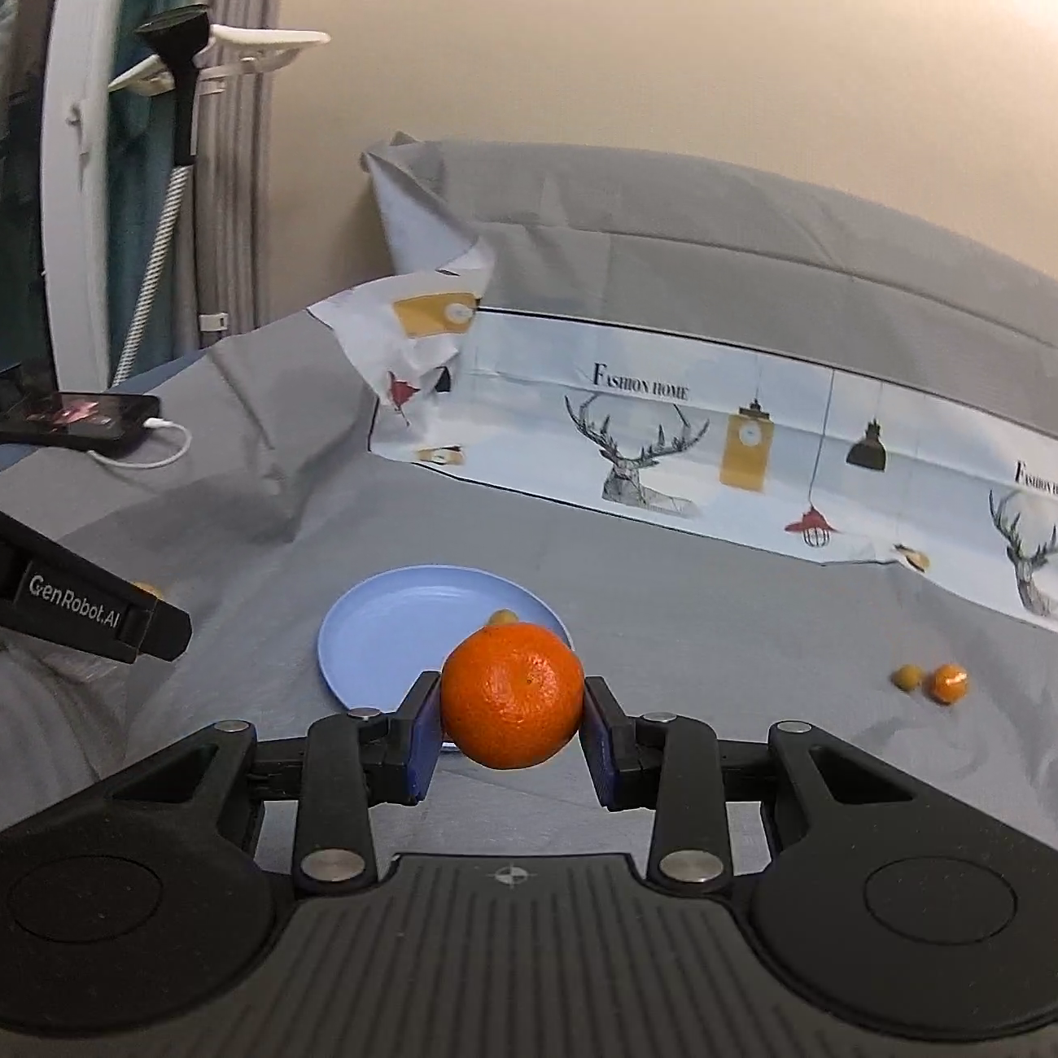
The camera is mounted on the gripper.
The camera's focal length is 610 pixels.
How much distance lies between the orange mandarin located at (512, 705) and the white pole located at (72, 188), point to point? 48.8 inches
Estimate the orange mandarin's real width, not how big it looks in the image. 1.3 inches
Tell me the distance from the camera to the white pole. 29.6 inches
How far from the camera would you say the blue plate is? 18.6 inches
